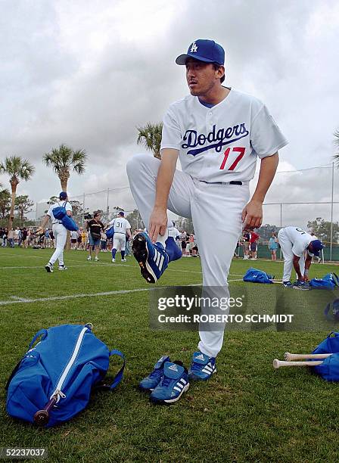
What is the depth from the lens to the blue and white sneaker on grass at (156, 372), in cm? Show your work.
Opposite edges: (168, 356), (141, 389)
Actual span across the view ≈ 29.6 cm
Span in the image = √((168 − 141)² + (389 − 356)²) = 43 px
Focal length ≈ 370 px
Depth = focal length × actual span ÷ span in the image = 370 × 29.6 ÷ 43 = 254.7 cm
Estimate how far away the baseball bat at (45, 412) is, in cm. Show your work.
Opposite edges: (54, 395), (42, 425)
Actual span across the view ≈ 17.1 cm
Span in the image = √((54 − 42)² + (425 − 395)²) = 32 px
Depth = focal length × actual span ÷ span in the image = 370 × 17.1 ÷ 32 = 197.7 cm
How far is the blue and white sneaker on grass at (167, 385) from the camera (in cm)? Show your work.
Opposite edges: (169, 361), (169, 403)
Actual span across the view ≈ 27.7 cm
Span in the image = 403 − 361 = 42 px
Depth = focal length × actual span ÷ span in the image = 370 × 27.7 ÷ 42 = 244.0 cm
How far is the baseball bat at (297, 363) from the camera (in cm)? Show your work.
Opposite edges: (272, 363), (321, 363)
Actual span across the view ≈ 37.4 cm
Span in the image = 321 − 272 = 49 px
Depth = focal length × actual span ÷ span in the image = 370 × 37.4 ÷ 49 = 282.4 cm
